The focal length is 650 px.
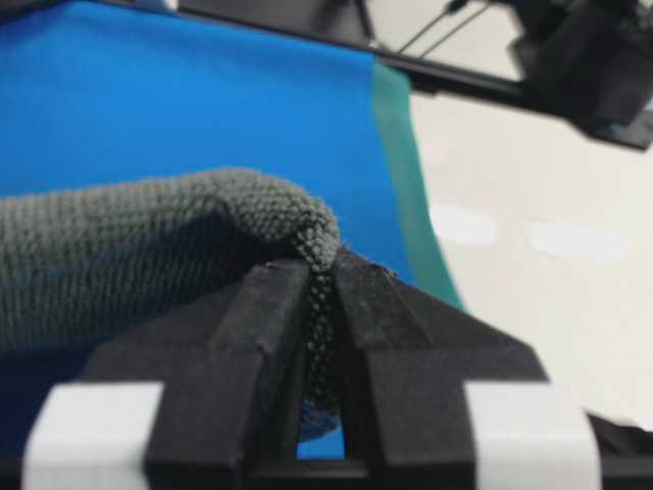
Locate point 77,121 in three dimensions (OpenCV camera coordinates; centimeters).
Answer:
(-13.1, -6.5, 35.6)

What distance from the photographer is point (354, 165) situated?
0.420 m

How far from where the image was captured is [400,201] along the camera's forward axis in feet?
1.355

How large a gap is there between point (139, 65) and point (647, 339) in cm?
37.3

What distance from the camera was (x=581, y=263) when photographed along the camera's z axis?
1.476ft

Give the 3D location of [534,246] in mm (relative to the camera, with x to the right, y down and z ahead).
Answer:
(150, 4, 443)

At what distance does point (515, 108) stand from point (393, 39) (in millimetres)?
120

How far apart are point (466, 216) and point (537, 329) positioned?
88mm

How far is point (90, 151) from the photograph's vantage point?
34.6cm

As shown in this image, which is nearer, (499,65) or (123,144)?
(123,144)

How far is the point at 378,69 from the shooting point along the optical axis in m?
0.496

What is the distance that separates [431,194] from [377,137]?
0.179 feet

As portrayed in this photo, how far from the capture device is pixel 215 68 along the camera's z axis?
0.430 metres

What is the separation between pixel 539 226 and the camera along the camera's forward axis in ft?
1.508

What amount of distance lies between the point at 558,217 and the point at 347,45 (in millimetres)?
205

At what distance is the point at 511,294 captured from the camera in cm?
40.5

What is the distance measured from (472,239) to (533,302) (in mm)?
55

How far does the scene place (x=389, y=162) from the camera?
1.425 feet

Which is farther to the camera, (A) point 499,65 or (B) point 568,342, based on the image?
(A) point 499,65

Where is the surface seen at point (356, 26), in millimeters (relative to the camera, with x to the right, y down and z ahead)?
(35, -181, 546)

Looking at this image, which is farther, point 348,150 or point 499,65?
point 499,65
